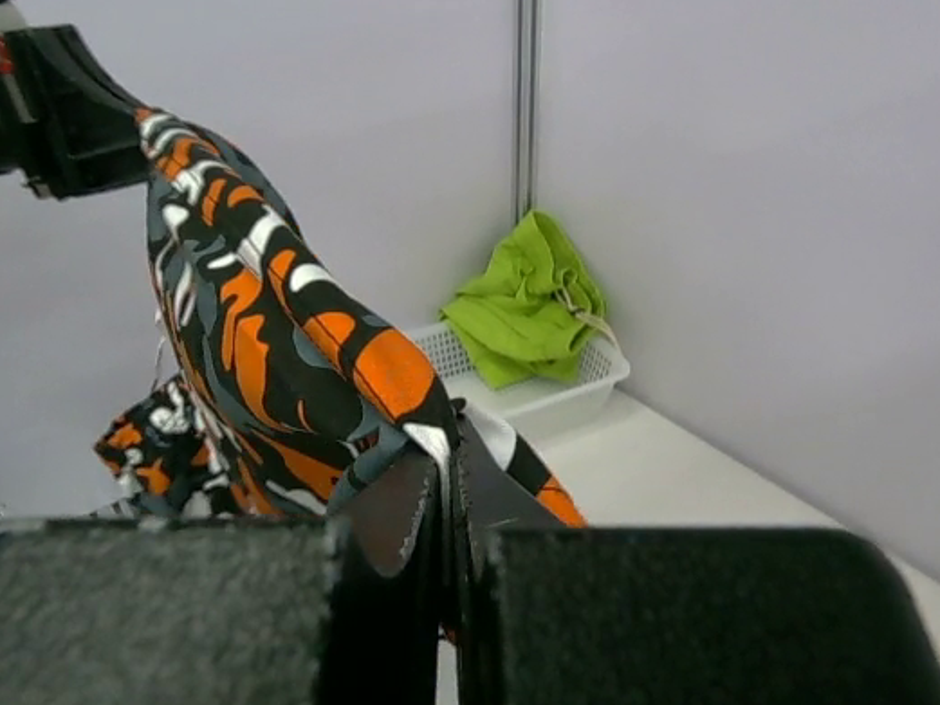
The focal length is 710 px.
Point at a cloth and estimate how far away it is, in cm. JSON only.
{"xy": [525, 320], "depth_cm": 116.1}
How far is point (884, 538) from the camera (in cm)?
86.6
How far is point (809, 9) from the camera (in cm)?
71.5
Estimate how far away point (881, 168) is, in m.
0.714
